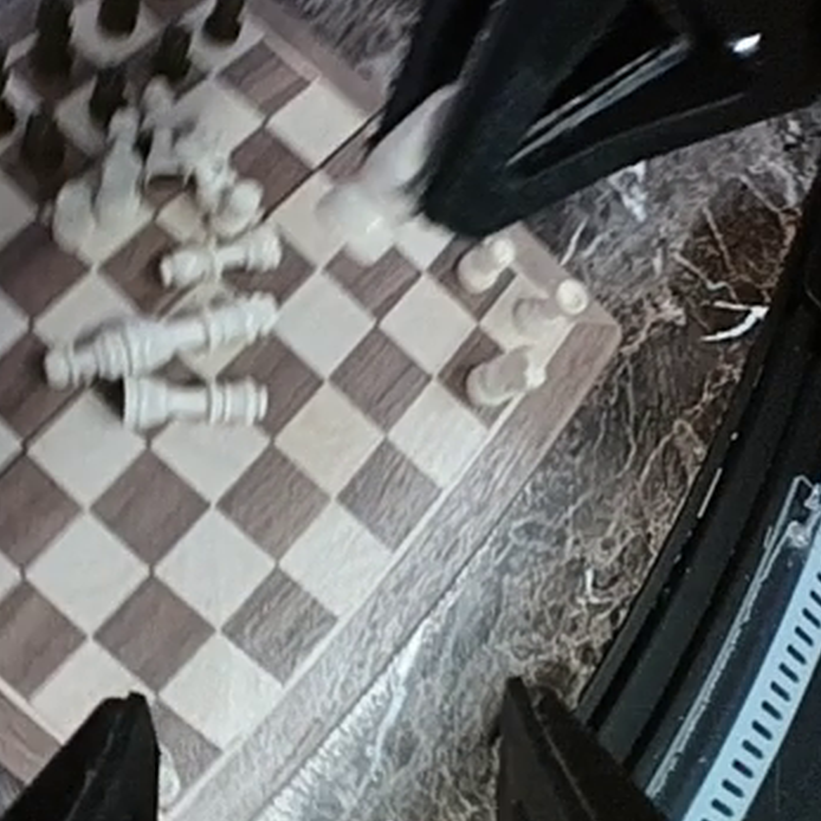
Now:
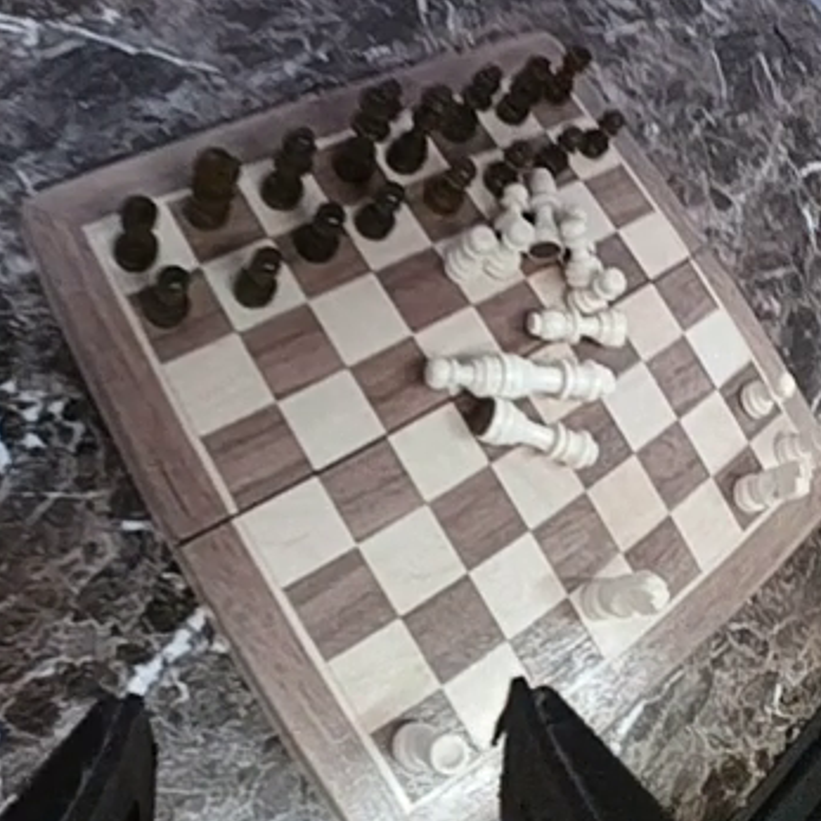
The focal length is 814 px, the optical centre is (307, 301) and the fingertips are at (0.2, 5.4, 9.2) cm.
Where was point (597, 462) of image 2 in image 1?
[272, 409]
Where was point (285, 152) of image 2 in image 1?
out of view
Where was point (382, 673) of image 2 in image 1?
[89, 698]
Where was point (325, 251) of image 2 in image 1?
out of view
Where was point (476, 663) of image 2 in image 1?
[189, 662]
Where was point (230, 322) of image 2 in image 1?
out of view
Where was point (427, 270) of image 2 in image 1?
[35, 247]
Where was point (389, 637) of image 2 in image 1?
[85, 660]
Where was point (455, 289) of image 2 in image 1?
[70, 258]
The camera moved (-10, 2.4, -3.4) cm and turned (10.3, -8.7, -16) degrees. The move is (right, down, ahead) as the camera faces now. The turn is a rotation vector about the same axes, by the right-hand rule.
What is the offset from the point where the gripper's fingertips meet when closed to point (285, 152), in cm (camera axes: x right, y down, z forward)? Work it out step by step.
In image 1: out of view, so can't triangulate
Estimated depth ≈ 29.4 cm
Right of the camera = (x − centre x) × depth ÷ focal length = (285 − 307) × 29.4 ÷ 814 = -0.8 cm
Down from the camera = (y − centre y) × depth ÷ focal length = (152 − 301) × 29.4 ÷ 814 = -5.4 cm
Offset = (right, down, depth) − fingertips = (-0.8, -5.4, 29.4) − (0.2, 5.4, 9.2) = (-1.0, -10.8, 20.2) cm
If I closed now, would that point be between the fingertips? no
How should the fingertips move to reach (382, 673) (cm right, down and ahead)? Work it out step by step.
In image 1: (89, 698)
Lens distortion: too large to triangulate
Estimated depth ≈ 25.6 cm
Right of the camera ≈ 2.5 cm
Down from the camera ≈ 12.6 cm
Offset = (right, down, depth) − fingertips = (2.5, 12.6, 25.6) − (0.2, 5.4, 9.2) = (2.3, 7.2, 16.4) cm
If I closed now, would that point be between the fingertips? no
